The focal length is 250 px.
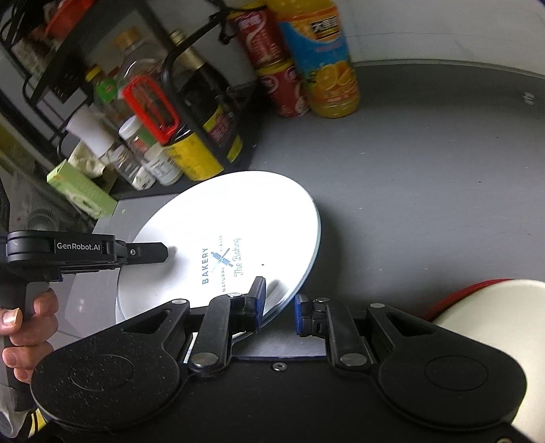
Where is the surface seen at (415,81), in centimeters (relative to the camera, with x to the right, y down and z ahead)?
(21.0, -22.4, 30.6)

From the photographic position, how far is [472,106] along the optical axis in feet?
0.860

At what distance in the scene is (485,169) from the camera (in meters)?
0.215

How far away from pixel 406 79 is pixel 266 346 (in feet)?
1.349

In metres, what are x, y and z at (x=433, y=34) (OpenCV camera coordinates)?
(0.222, -0.275, 0.235)

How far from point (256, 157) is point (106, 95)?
0.889 feet

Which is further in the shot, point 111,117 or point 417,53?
point 111,117

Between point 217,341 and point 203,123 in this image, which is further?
point 203,123

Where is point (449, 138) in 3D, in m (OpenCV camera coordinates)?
(0.214, -0.108, 0.253)

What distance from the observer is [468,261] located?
0.184 metres

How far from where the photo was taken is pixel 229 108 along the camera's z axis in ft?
1.098

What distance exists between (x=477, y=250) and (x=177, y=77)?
14.33 inches

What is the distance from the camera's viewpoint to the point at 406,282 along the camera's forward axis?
20.1 centimetres

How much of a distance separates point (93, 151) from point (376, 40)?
509 millimetres

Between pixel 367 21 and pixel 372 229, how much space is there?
0.296 metres

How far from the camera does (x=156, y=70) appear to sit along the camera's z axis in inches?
8.49

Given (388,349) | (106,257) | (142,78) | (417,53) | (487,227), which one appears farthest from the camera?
(417,53)

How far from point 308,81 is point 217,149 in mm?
152

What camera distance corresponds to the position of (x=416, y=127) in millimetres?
281

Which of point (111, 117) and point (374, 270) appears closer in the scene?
point (374, 270)

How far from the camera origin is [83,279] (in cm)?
39.3

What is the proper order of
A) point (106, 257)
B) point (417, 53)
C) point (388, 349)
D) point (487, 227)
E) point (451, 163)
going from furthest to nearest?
point (417, 53)
point (451, 163)
point (487, 227)
point (106, 257)
point (388, 349)

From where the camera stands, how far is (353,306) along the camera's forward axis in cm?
20.9
